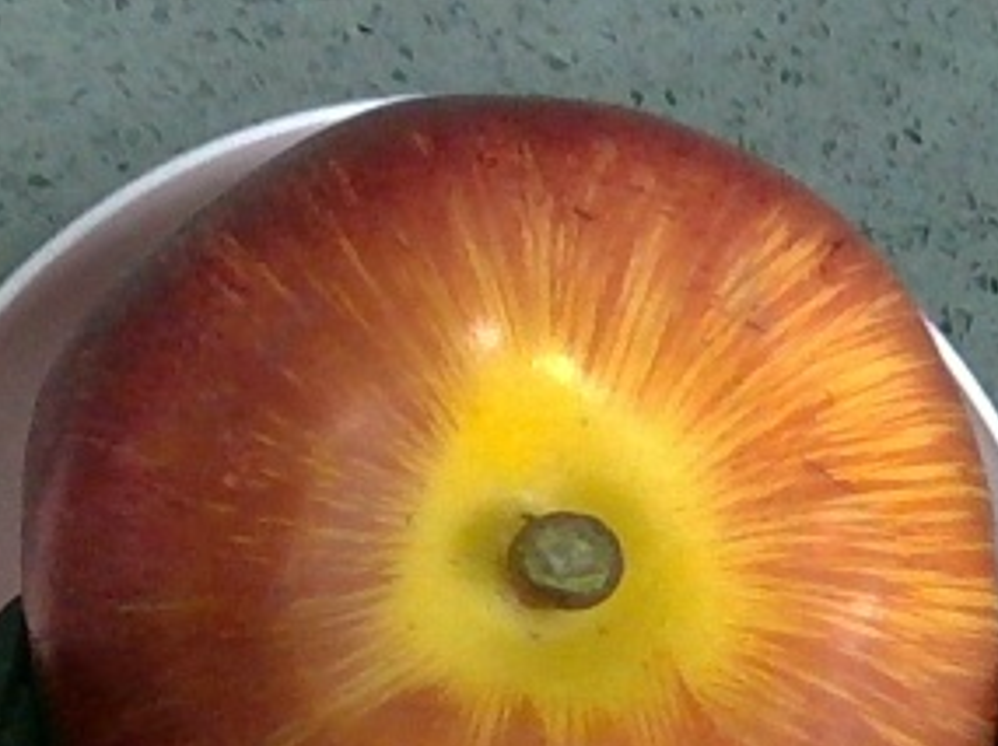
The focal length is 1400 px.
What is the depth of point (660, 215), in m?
0.090
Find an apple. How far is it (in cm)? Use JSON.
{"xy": [516, 604], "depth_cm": 8.4}
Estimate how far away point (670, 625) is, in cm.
8.4
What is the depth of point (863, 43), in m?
0.211
